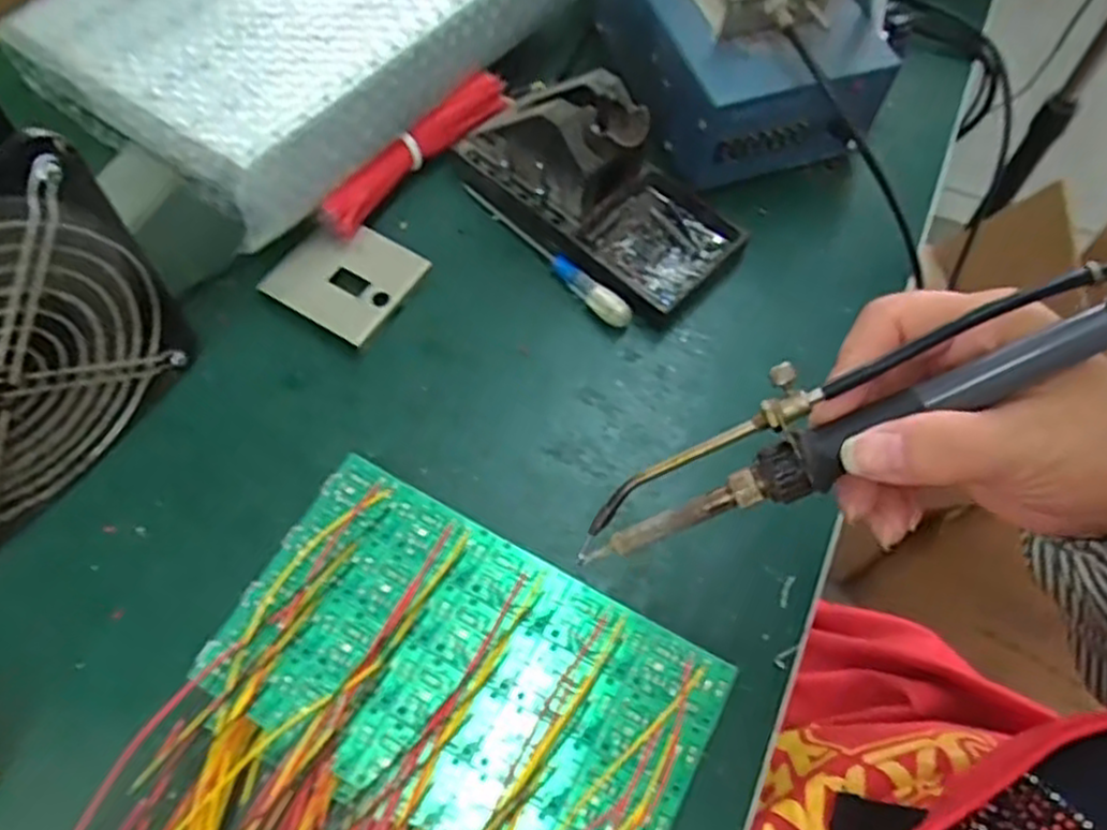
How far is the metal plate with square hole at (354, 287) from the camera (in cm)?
41.9
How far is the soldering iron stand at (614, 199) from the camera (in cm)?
42.4
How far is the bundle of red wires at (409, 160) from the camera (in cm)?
44.3
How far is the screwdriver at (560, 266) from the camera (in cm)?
43.3
